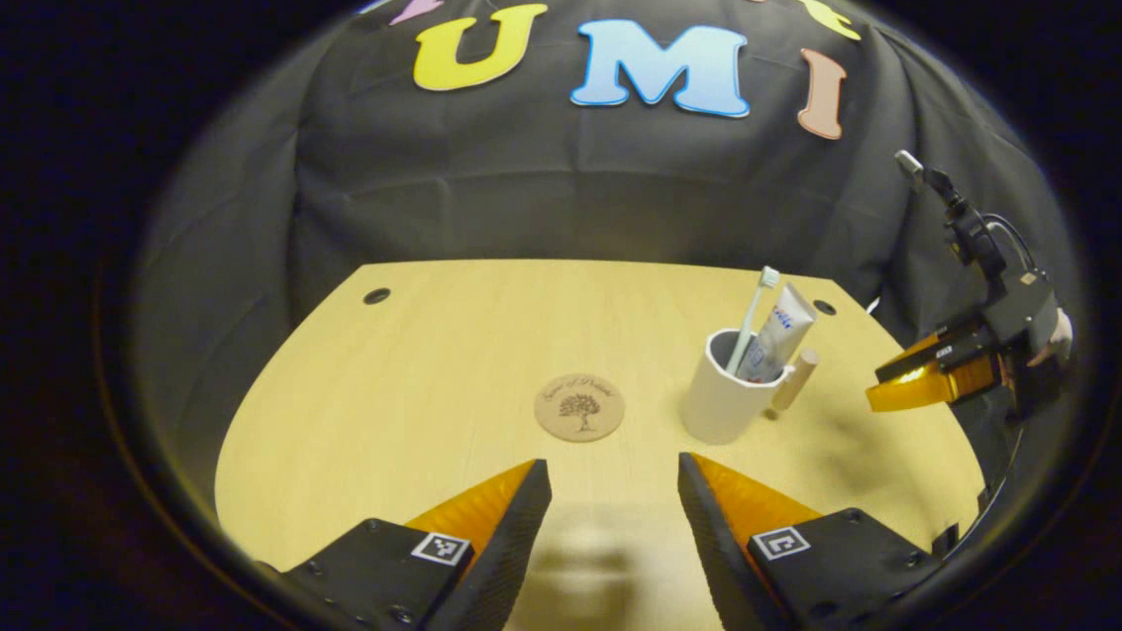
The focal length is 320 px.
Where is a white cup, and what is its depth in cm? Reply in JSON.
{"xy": [726, 399], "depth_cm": 24.8}
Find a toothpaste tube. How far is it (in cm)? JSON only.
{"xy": [770, 353], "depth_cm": 22.1}
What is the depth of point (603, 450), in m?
0.292
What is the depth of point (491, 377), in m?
0.356
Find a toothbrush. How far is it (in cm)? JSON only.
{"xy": [770, 275], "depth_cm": 24.4}
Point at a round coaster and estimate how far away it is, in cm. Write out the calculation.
Location: (581, 399)
Edge pixels: (535, 407), (624, 407)
Span in the image = 624 - 535 = 89 px
Real span ≈ 9.6 cm
Distance from the camera = focal length * real span / span in the image = 320 * 9.6 / 89 = 34.5 cm
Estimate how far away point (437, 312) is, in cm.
45.3
